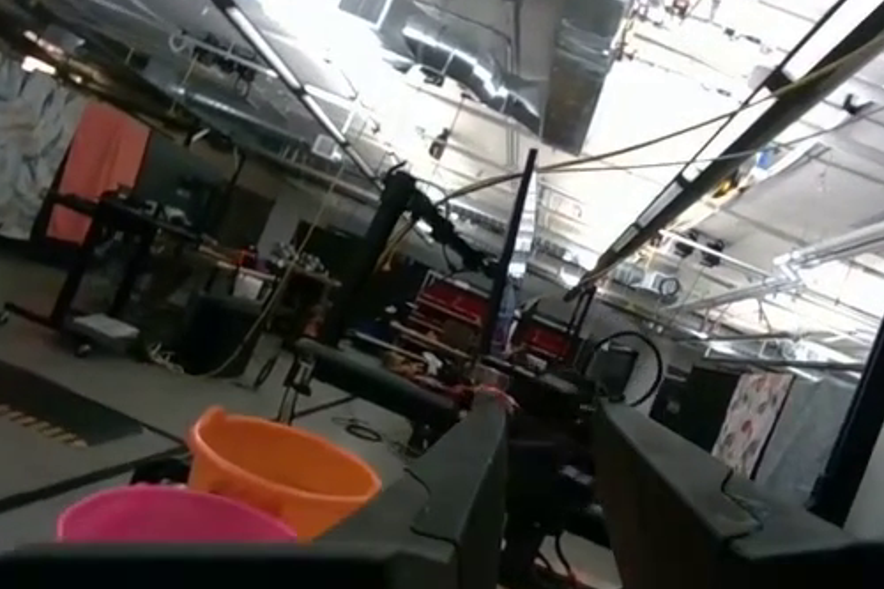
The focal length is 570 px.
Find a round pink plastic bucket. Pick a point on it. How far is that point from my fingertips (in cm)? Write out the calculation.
Where the fingertips would meet: at (553, 422), depth ≈ 11.0 cm
Round pink plastic bucket: at (131, 513), depth ≈ 36.4 cm
Forward = object depth − fingertip depth = 36.4 − 11.0 = 25.4 cm
Right of the fingertips ≈ -24.6 cm
Down from the fingertips ≈ 10.4 cm
Distance = √(forward² + right² + down²) = √(25.4² + (-24.6)² + 10.4²) = 36.9 cm
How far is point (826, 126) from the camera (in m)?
3.26
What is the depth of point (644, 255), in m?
5.16
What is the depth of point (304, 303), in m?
5.16
